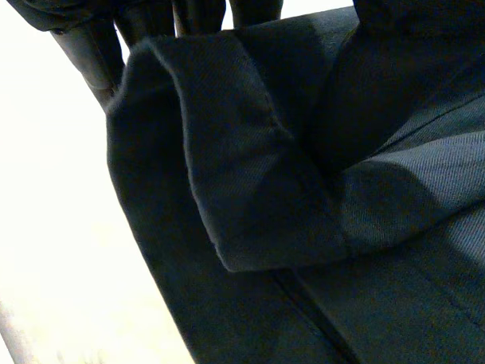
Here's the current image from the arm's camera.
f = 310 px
Please report the distance between the lens and pixel (75, 304). Report lengths in inches. Round it.
24
Depth to pixel (62, 178), please. Report lengths in inches. Round it.
25
Find the depth of pixel (30, 196). Report lengths in inches. Round it.
25
distance camera pixel (116, 223)
Report lengths in inches. Round it.
25
distance camera pixel (127, 277)
Report lengths in inches. Round it.
24
How far is pixel (127, 277) to pixel (30, 196)? Report lengths in inches. Round it.
10
At what distance from the camera does pixel (129, 271) appear? Report lengths in inches. Round it.
24
quick q: pixel (117, 289) under 10 inches from the cam?
nope
